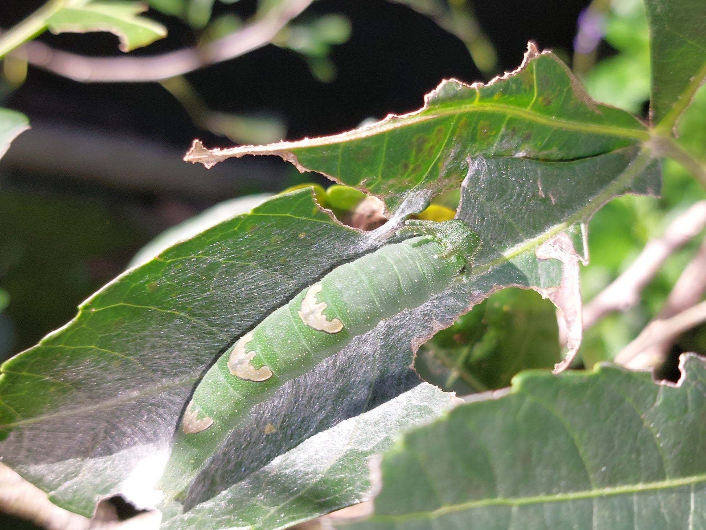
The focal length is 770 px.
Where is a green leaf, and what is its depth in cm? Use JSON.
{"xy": [461, 135], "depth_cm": 8.8}
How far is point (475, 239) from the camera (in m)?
0.097
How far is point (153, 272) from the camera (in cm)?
8.2
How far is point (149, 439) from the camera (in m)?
0.091
